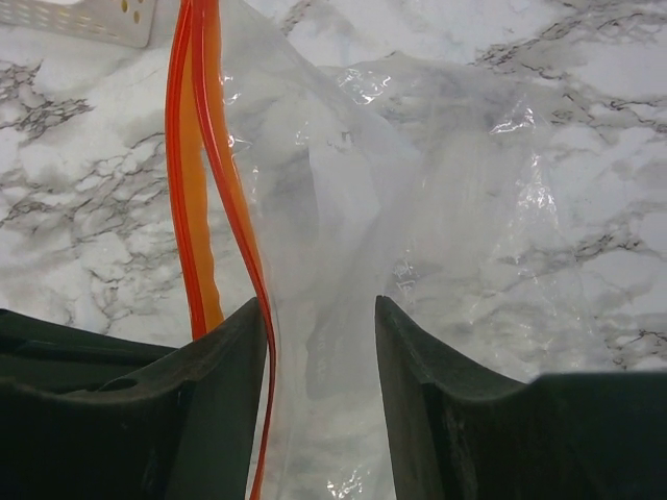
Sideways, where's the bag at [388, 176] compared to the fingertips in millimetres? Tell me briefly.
Just about 47 mm right.
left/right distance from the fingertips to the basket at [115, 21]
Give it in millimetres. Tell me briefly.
143 mm left to line up with the basket.
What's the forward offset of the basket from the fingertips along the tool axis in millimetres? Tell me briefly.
Around 218 mm forward.
